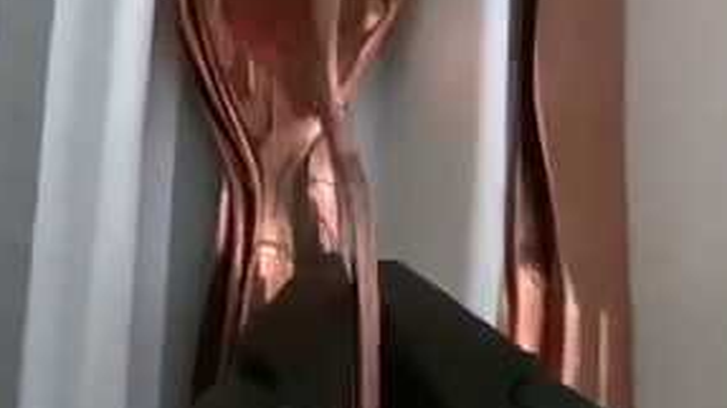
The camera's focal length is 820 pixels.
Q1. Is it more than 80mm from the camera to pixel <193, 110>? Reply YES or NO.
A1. YES

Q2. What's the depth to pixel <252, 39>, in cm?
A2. 12.6cm

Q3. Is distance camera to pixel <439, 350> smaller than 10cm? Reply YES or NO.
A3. YES

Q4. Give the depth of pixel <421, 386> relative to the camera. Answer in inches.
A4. 3.0in

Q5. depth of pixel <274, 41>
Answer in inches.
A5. 5.0in

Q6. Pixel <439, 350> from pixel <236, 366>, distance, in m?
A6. 0.019m

